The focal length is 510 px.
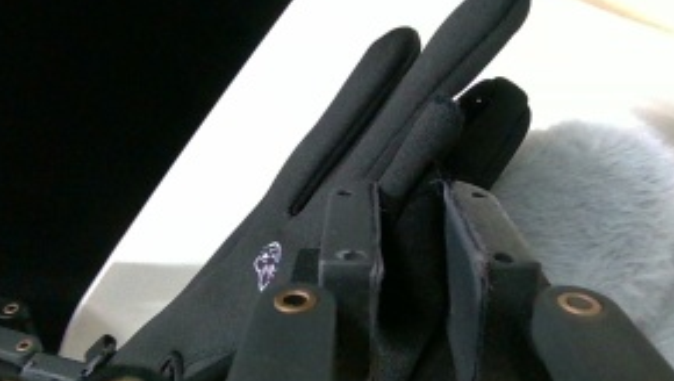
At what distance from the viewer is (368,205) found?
0.093m

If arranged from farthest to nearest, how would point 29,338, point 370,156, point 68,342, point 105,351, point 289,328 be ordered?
point 68,342 → point 105,351 → point 29,338 → point 370,156 → point 289,328

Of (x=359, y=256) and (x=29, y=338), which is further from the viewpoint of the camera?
(x=29, y=338)

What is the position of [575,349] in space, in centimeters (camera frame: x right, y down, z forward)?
(2.8, 1.9, 5.9)

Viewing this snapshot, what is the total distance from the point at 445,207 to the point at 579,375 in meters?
0.046

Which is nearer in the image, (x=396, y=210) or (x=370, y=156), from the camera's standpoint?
(x=396, y=210)

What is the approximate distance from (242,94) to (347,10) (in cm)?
5.8

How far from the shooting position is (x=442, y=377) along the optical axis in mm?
104

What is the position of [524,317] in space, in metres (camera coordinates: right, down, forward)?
(0.028, 0.019, 0.073)

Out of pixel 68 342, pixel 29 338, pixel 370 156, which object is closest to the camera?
pixel 370 156

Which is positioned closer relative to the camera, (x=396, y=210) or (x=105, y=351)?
(x=396, y=210)

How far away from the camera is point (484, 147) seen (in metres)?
0.125

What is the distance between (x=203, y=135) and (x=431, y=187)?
0.489ft

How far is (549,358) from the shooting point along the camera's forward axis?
0.061m

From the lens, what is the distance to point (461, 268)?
8.2 cm

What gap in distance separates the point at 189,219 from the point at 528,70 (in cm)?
17.4

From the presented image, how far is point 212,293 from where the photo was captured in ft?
0.566

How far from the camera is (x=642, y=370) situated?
2.16 inches

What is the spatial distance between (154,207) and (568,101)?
191mm

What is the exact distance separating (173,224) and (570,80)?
0.632 feet

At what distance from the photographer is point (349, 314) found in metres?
0.075

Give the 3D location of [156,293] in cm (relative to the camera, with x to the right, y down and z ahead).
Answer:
(-9.2, 5.3, 26.3)

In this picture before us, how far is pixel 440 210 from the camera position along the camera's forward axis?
10.2 centimetres
